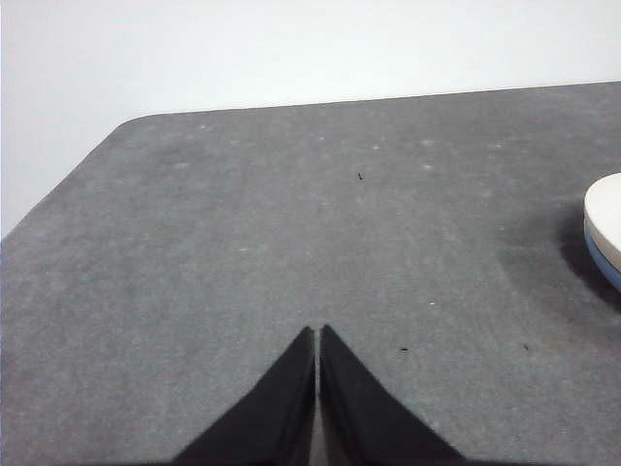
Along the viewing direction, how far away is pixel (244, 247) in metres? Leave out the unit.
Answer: 0.375
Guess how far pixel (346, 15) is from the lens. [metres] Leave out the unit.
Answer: 0.635
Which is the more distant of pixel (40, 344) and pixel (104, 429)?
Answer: pixel (40, 344)
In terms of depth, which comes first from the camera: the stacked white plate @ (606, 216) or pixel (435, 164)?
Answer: stacked white plate @ (606, 216)
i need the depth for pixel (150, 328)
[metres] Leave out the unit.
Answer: 0.298
